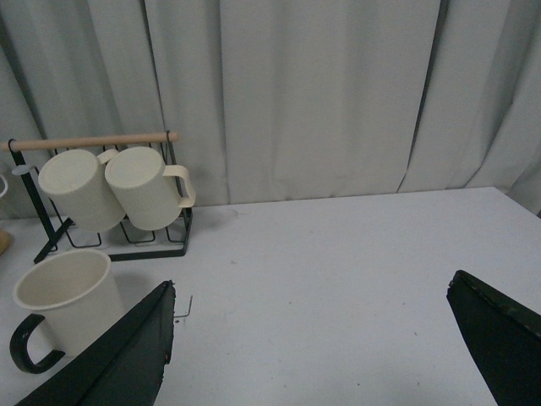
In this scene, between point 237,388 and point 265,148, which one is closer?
point 237,388

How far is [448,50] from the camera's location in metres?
0.507

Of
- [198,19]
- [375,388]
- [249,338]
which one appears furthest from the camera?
[198,19]

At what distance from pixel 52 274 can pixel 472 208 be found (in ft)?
2.249

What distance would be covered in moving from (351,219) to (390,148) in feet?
0.483

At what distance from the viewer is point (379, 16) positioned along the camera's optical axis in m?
0.477

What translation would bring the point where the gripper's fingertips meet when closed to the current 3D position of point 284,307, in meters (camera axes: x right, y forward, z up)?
(0.010, 0.333, -0.107)

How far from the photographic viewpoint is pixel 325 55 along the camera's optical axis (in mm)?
502

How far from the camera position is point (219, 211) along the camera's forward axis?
0.643 meters

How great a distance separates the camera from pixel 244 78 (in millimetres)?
504

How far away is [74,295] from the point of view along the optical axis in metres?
0.413

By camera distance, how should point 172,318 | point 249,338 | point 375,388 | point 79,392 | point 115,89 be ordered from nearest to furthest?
point 79,392 < point 172,318 < point 375,388 < point 249,338 < point 115,89

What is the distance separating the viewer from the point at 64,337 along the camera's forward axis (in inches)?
13.60

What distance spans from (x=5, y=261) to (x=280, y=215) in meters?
0.453

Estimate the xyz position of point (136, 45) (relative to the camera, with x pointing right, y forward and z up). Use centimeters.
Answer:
(-18.6, 46.1, 22.4)

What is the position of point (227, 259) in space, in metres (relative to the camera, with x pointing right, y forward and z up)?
(-0.066, 0.520, -0.080)

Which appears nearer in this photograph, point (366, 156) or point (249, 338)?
point (249, 338)

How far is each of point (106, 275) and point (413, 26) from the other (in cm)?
52.6

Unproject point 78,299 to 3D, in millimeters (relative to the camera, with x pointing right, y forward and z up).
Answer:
(-189, 328, -90)

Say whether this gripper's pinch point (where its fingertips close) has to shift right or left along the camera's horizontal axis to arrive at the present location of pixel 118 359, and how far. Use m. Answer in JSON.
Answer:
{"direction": "left", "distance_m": 0.040}

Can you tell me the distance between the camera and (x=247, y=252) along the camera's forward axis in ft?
1.751

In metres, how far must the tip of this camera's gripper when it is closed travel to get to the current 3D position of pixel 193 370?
0.312

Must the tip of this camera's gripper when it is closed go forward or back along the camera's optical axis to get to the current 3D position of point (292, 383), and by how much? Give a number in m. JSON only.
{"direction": "forward", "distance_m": 0.242}

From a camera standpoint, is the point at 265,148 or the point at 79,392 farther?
the point at 265,148

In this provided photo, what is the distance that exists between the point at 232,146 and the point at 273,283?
243mm

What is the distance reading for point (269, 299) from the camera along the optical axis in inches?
17.57

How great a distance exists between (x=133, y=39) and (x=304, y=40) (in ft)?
0.787
